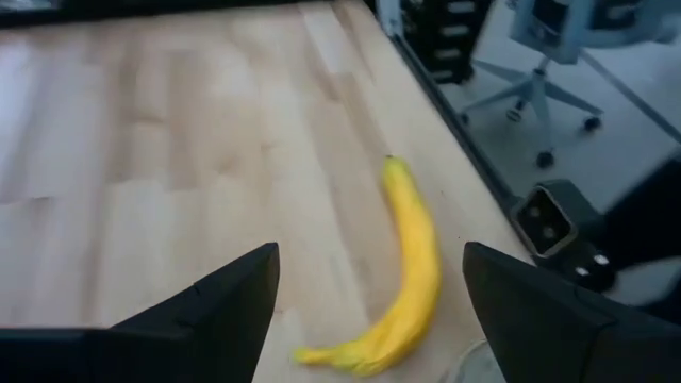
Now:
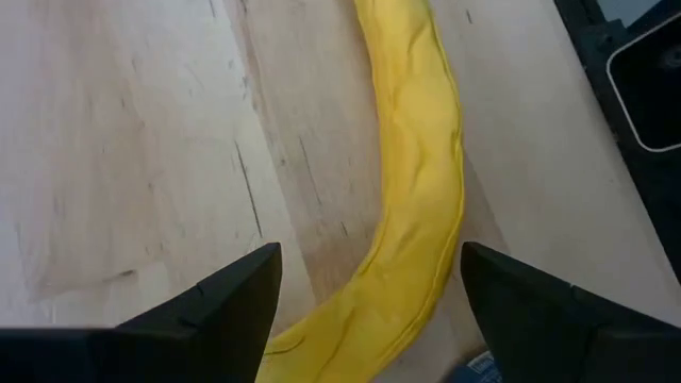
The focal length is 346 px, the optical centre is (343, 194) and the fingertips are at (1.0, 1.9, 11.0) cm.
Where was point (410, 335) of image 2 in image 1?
[415, 331]
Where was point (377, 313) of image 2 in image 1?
[399, 320]
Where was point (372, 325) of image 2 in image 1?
[398, 325]
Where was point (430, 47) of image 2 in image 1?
[420, 209]
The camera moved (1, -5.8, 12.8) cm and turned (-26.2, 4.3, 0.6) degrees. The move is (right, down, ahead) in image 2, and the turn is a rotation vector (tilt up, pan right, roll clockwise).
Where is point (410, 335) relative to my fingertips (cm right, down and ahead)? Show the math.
Same point in image 1: (415, 331)
Lens distortion: small
With the camera's turn undone = (415, 331) rotated by (26.2, -4.3, -0.6) degrees = (385, 165)
Shift in y = 165 − 335 = -170 px
Pixels from centre = 165 − 194 = -29 px
Depth = (focal length × move down − pixels from centre × move ahead) ÷ shift = (346 × (-5.8) − (-29) × 12.8) ÷ (-170) = (-2006.8 − (-371.2)) ÷ (-170) = -1635.6 ÷ (-170) = 9.6 cm
Right of the camera = (x − centre x) × depth ÷ focal length = (410 − 343) × 9.6 ÷ 346 = 1.9 cm
Down from the camera = (y − centre y) × depth ÷ focal length = (335 − 194) × 9.6 ÷ 346 = 3.9 cm
From the fingertips = (right, down, depth) − fingertips = (1.9, 3.9, 9.6) − (1.0, 1.9, 11.0) = (0.9, 2.0, -1.4) cm
Between the fingers? maybe
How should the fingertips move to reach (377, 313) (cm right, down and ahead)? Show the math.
Same point in image 1: (399, 320)
Lens distortion: small
With the camera's turn undone = (399, 320) rotated by (26.2, -4.3, -0.6) degrees = (370, 156)
Shift in y = 156 − 313 = -157 px
Pixels from centre = 156 − 194 = -38 px
Depth = (focal length × move down − pixels from centre × move ahead) ÷ shift = (346 × (-5.8) − (-38) × 12.8) ÷ (-157) = (-2006.8 − (-486.4)) ÷ (-157) = -1520.4 ÷ (-157) = 9.7 cm
Right of the camera = (x − centre x) × depth ÷ focal length = (377 − 343) × 9.7 ÷ 346 = 1.0 cm
Down from the camera = (y − centre y) × depth ÷ focal length = (313 − 194) × 9.7 ÷ 346 = 3.3 cm
From the fingertips = (right, down, depth) − fingertips = (1.0, 3.3, 9.7) − (1.0, 1.9, 11.0) = (0.0, 1.4, -1.3) cm
Between the fingers? yes
